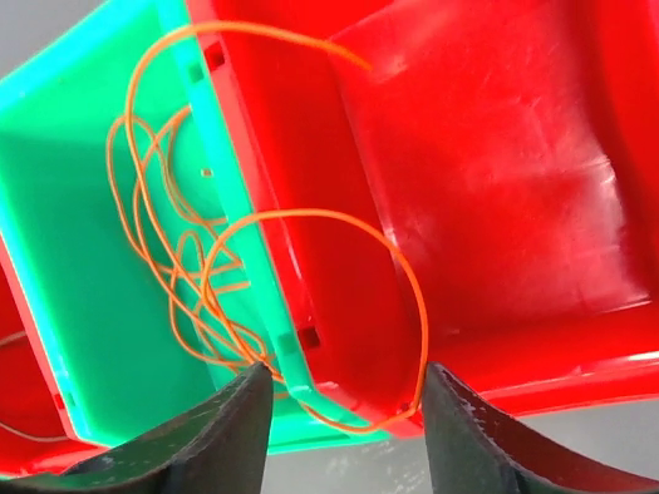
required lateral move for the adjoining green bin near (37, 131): Left
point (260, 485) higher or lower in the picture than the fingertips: Lower
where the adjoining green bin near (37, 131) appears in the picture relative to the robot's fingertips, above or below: Above
